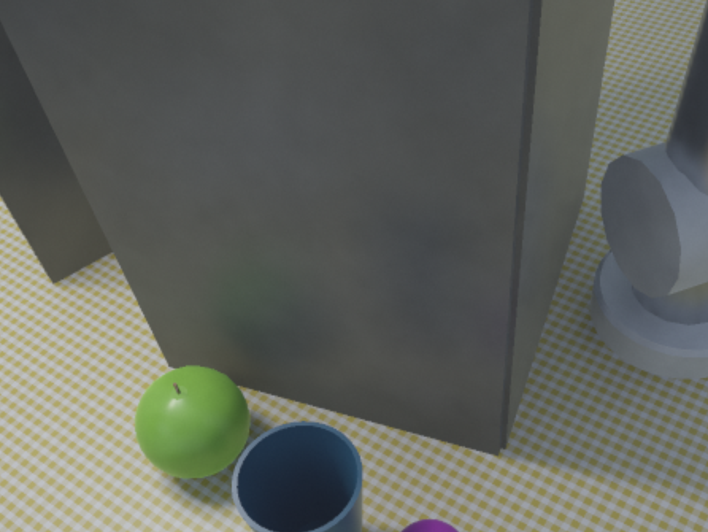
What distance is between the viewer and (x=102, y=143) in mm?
482

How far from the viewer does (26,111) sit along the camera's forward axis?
0.637 meters

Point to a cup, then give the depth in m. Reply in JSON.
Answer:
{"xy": [302, 499], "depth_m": 0.527}

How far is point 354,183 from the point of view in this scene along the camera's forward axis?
1.397ft

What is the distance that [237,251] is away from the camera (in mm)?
508

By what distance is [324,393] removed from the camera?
59.6 cm

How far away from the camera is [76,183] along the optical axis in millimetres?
696

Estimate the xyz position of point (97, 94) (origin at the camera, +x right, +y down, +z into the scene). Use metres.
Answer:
(-0.138, -0.092, 0.453)

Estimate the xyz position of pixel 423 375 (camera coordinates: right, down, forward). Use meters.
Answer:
(0.047, 0.073, 0.531)

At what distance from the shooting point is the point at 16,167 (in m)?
0.656

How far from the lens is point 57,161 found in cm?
67.5
